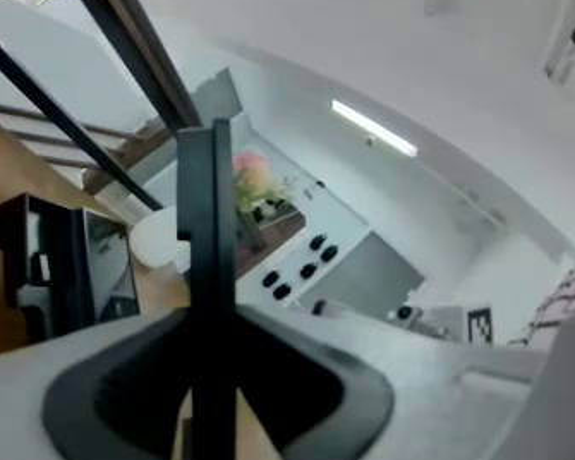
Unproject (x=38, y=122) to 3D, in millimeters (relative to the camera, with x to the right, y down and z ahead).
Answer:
(-1813, -767, 1229)

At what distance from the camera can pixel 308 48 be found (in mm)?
2197

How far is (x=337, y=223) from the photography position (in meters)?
3.83

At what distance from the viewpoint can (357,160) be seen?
3.66 metres

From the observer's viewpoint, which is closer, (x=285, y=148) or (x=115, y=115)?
(x=115, y=115)

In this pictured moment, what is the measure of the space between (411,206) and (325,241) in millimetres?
1189

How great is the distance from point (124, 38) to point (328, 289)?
347.1 centimetres

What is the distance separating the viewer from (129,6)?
0.873 ft

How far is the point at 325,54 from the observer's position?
2.13m

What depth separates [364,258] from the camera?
3.64m

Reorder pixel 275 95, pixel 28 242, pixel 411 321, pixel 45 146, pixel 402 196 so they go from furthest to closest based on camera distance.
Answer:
pixel 275 95 → pixel 402 196 → pixel 45 146 → pixel 411 321 → pixel 28 242

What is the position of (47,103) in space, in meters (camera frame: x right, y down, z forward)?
(-0.400, -0.211, 0.282)

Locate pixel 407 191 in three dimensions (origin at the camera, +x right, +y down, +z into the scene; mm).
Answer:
(1531, -443, 3360)

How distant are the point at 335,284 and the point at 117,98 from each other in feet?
10.70

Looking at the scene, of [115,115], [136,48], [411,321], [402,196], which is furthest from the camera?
[402,196]

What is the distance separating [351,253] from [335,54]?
244.8 cm

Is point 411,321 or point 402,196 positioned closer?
point 411,321

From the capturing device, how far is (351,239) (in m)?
3.74

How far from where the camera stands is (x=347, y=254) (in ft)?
12.01

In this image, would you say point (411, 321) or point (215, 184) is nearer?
point (215, 184)

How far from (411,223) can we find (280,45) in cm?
267.3

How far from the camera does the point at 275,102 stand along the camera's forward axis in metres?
4.17

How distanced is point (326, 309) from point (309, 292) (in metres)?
3.37
